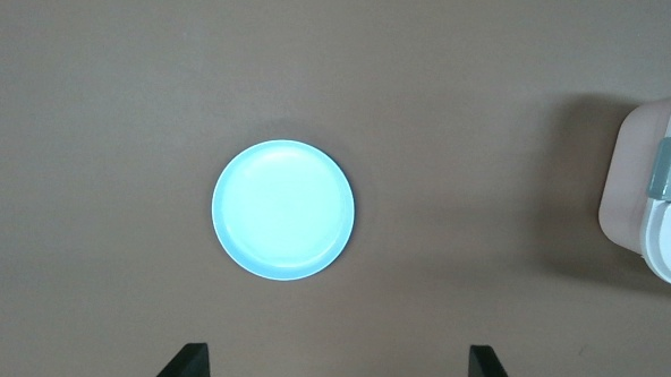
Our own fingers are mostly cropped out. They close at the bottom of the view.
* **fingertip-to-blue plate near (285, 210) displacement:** Left by 4 inches, up by 1 inch, forward by 17 inches.
